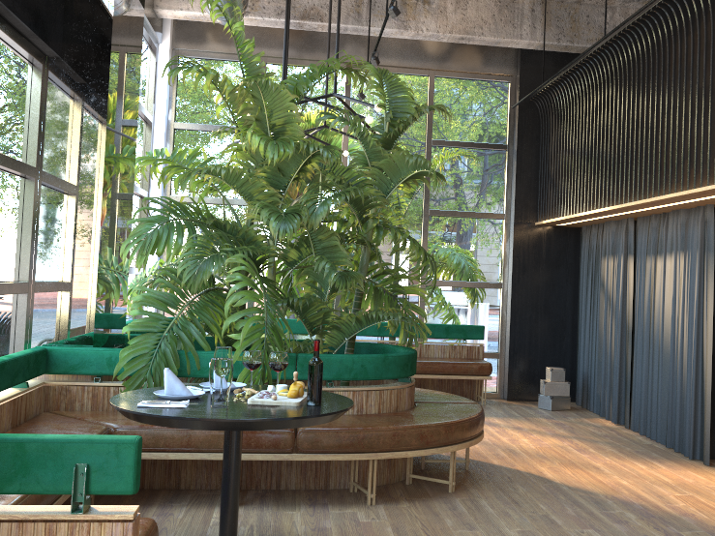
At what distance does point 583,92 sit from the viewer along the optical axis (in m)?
8.29

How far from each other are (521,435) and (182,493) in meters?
3.36

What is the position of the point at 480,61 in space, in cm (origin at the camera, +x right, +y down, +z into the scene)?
(143, -242, 989)

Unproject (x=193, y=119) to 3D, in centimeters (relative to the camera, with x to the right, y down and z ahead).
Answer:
(-183, -167, 974)

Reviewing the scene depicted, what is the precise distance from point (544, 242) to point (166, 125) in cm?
444

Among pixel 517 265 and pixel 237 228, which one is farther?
pixel 517 265

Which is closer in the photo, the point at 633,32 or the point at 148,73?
the point at 633,32

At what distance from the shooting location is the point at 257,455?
4.96 m

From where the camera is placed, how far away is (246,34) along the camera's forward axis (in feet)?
31.8

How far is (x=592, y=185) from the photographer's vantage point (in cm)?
796

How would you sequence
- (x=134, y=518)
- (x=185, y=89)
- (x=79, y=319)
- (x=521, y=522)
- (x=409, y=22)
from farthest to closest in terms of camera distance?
(x=185, y=89) → (x=409, y=22) → (x=79, y=319) → (x=521, y=522) → (x=134, y=518)

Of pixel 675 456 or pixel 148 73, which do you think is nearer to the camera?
pixel 675 456

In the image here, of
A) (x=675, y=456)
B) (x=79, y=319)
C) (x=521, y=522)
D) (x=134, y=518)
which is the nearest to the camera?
(x=134, y=518)

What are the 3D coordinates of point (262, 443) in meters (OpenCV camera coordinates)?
(-0.53, 0.99, 4.95)

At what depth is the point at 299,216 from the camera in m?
5.86

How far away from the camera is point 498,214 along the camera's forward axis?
993cm

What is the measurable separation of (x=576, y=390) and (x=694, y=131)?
4.35 meters

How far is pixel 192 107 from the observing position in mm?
9743

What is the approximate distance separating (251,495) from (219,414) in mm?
1825

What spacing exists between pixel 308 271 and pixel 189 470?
1480mm

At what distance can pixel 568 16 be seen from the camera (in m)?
9.17

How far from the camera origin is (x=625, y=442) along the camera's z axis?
7362mm

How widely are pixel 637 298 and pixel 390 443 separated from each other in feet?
12.7
